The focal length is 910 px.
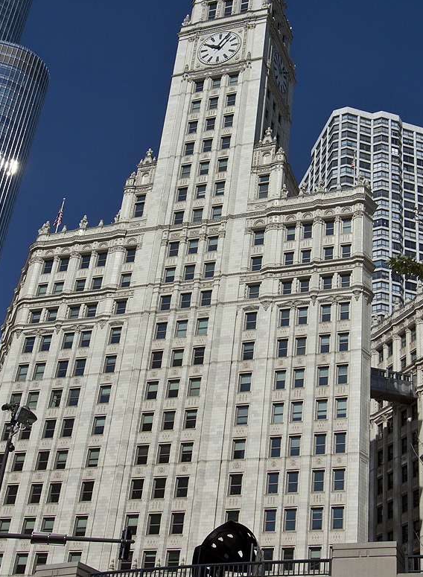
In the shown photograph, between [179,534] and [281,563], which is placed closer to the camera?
[281,563]

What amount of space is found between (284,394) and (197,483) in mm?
10319

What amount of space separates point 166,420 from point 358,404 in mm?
16682

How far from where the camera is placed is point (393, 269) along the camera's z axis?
31.6m

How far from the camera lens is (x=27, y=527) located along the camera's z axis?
253 feet

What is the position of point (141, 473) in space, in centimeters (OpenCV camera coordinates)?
(-579, 1541, 7622)

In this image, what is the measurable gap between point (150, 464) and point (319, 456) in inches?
559

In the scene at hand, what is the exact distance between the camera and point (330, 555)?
6603cm

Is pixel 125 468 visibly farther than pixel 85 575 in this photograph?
Yes

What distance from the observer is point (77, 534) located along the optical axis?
74913 millimetres

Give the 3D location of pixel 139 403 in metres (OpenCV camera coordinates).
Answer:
(-6.30, 10.12, 80.19)

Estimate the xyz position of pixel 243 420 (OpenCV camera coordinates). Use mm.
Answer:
(2651, 11037, 76668)

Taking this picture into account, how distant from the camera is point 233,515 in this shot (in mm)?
71860

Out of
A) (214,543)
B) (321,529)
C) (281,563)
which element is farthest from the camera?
(321,529)

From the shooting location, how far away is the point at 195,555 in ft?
148

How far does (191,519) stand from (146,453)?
7753 millimetres

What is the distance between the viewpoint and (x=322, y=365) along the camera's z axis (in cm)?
7723

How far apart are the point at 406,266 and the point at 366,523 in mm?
44604

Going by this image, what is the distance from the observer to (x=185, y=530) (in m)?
71.8

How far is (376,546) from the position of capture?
33.1m

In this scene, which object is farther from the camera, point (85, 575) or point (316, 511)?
point (316, 511)

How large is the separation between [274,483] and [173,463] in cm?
886

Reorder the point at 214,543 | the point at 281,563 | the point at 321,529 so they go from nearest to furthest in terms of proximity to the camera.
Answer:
the point at 281,563, the point at 214,543, the point at 321,529
